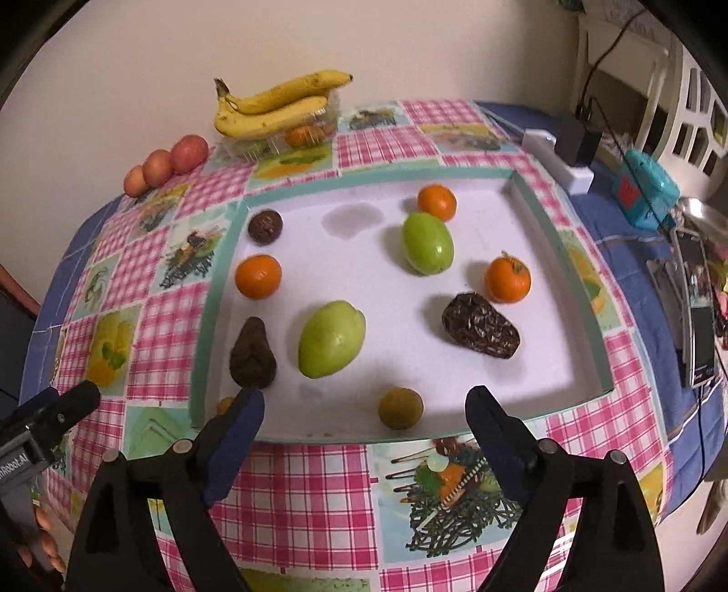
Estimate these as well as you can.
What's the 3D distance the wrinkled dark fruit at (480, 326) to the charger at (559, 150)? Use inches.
11.3
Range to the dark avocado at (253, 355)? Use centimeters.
17.5
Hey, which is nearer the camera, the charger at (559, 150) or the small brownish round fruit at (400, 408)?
small brownish round fruit
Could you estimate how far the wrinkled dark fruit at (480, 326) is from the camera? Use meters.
0.160
